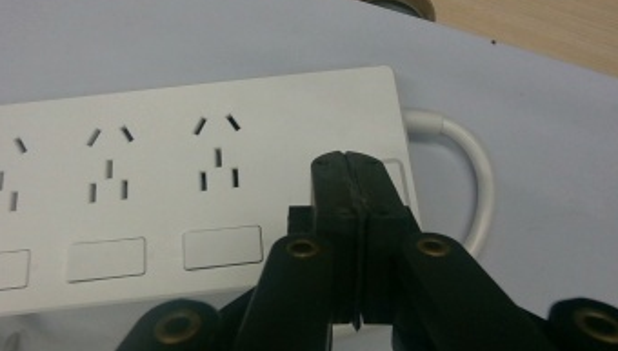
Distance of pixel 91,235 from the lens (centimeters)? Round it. 15 cm.
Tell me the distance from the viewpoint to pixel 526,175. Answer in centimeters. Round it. 18 cm.
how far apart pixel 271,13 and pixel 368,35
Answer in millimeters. 51 mm.
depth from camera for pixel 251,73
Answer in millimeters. 194 mm.
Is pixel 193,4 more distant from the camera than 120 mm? Yes.
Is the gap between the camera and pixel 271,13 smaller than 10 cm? No.
